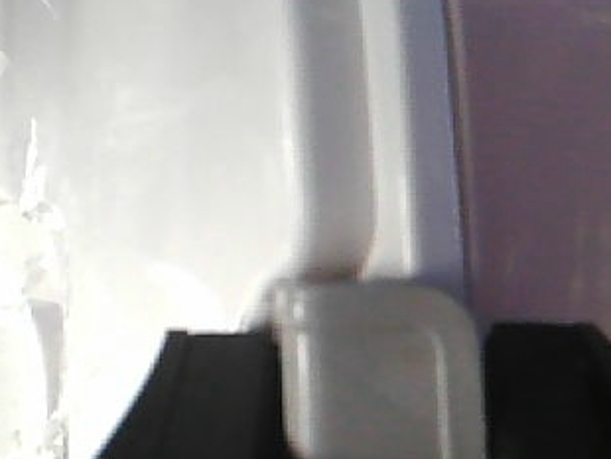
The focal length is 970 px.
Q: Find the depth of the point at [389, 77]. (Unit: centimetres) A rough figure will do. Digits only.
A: 12
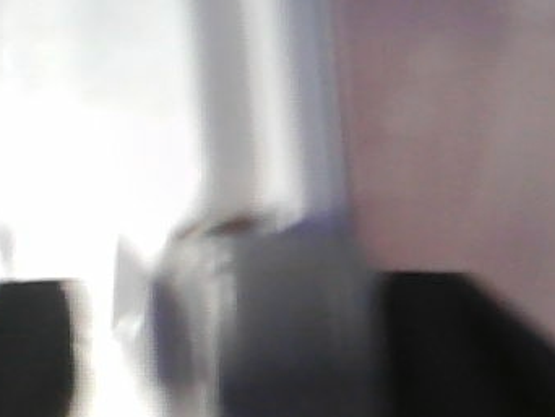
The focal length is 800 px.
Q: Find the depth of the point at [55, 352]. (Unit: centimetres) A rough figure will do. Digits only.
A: 10
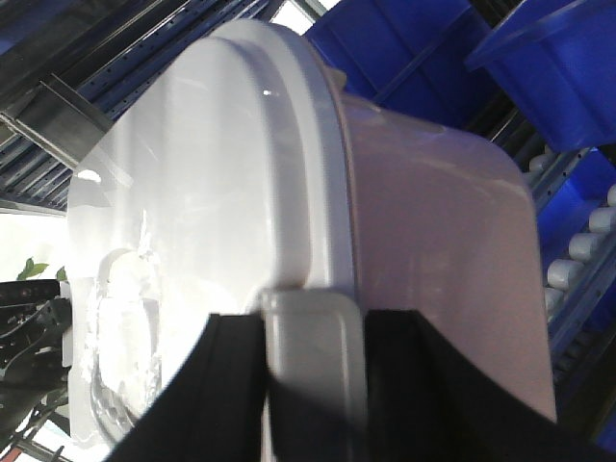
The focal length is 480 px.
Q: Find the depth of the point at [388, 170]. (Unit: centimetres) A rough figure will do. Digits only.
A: 14
